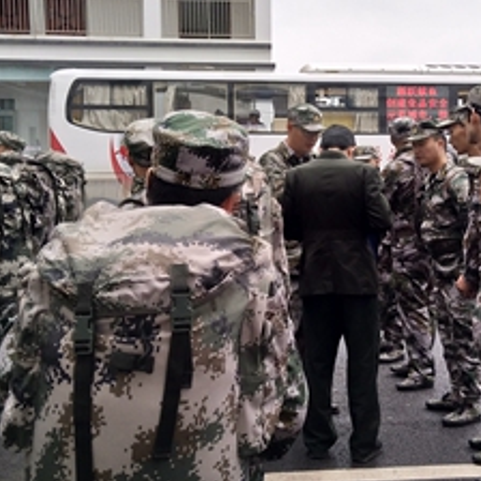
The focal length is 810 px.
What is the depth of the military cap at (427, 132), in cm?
460.0
